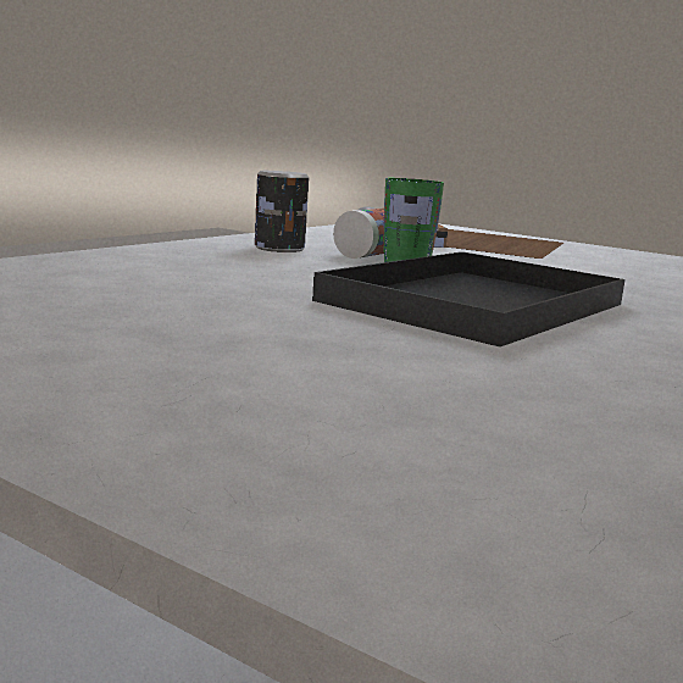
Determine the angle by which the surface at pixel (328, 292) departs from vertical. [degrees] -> 0
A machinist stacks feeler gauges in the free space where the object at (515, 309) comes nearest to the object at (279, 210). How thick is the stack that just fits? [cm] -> 22.7
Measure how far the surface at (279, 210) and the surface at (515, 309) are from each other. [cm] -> 49.0
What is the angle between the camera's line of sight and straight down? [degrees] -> 75
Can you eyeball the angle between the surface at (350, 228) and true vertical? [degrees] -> 0
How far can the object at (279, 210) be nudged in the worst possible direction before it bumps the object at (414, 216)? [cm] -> 12.0
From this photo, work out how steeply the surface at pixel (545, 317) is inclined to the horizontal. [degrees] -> 90
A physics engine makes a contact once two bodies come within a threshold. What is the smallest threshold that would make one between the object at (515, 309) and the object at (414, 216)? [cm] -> 4.2
